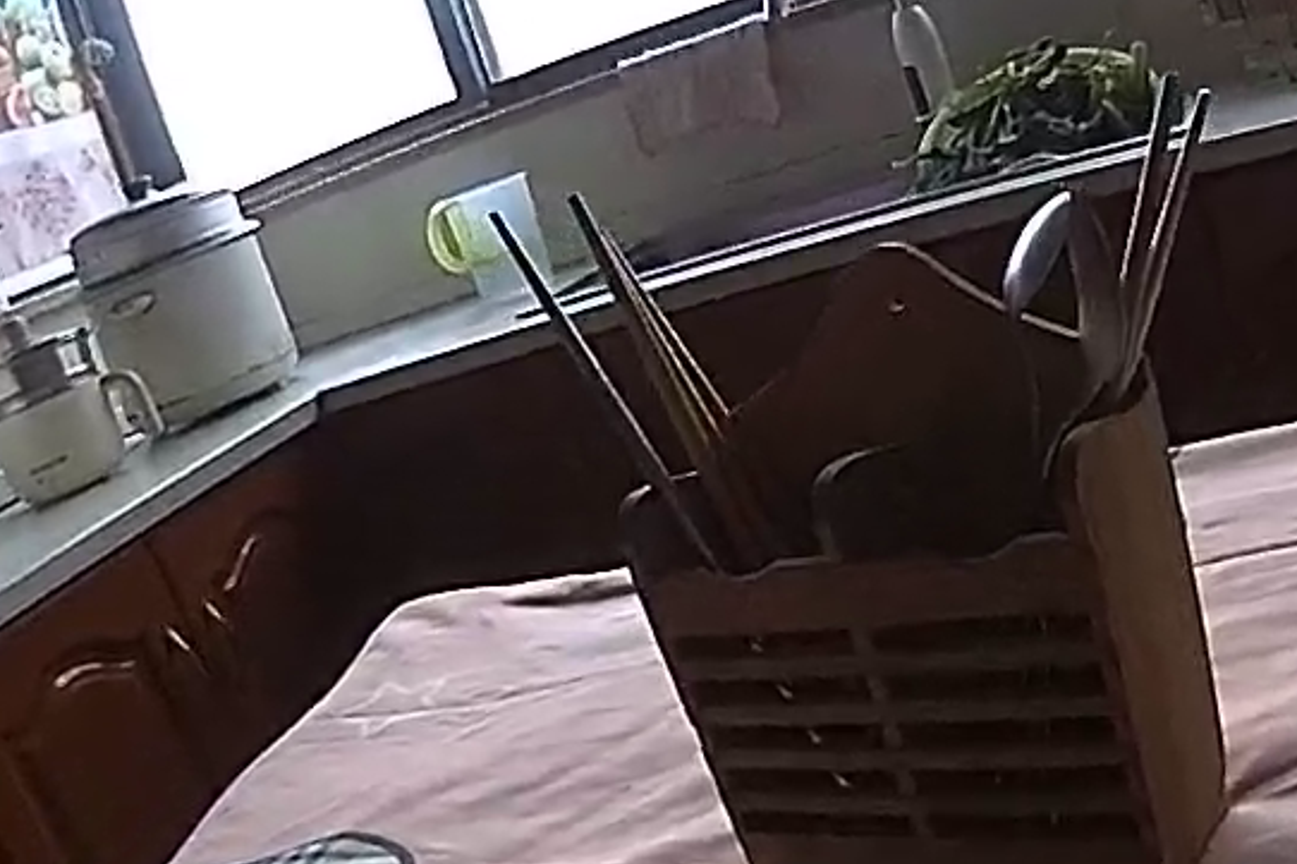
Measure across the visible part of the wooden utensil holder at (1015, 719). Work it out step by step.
True size ≈ 15.5 cm
Edge pixels: (723, 799), (1204, 637)
Apparent size = sqrt((1204 - 723)^2 + (799 - 637)^2) = 508 px
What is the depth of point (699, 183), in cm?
208.7
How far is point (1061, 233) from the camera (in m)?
0.38
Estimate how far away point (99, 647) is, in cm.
137.6
